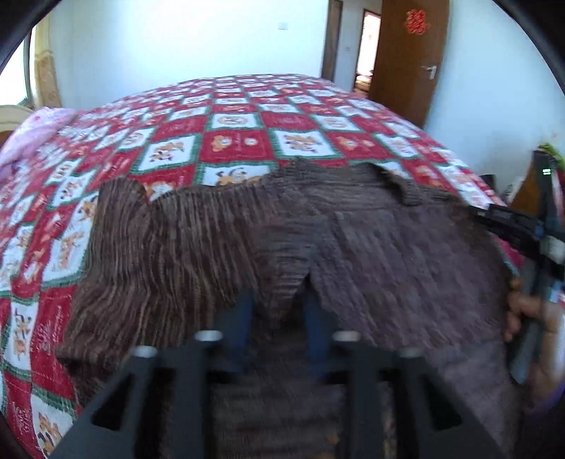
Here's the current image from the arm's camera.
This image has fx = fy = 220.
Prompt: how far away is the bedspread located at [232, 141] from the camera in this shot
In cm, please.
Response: 28.1 cm

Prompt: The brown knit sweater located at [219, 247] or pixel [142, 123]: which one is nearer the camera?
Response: the brown knit sweater located at [219, 247]

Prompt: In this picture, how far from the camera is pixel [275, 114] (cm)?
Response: 37.3 cm

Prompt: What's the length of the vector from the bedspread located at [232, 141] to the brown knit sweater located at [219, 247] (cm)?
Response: 20.0 cm

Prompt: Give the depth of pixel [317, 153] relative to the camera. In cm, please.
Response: 27.7 cm

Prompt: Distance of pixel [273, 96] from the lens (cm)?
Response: 49.6 cm

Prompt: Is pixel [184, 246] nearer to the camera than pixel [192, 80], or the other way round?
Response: pixel [184, 246]

